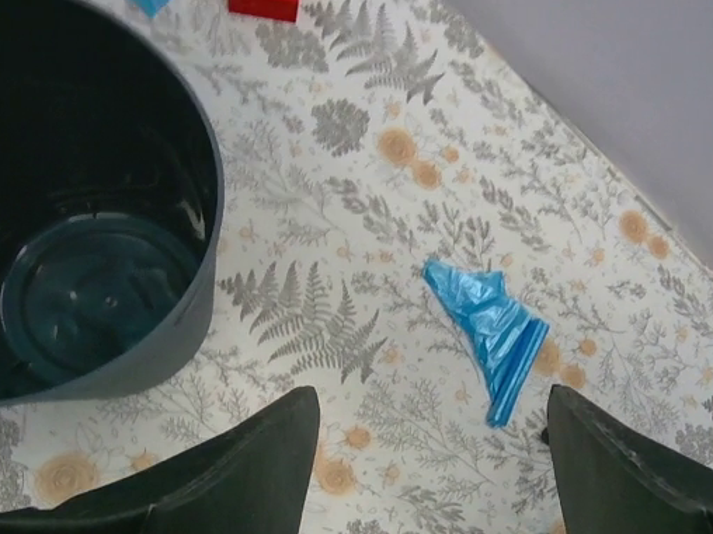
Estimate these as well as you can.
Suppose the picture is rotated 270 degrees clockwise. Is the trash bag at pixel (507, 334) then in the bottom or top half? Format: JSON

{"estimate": "top"}

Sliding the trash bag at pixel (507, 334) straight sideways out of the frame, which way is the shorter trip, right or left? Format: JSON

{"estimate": "right"}

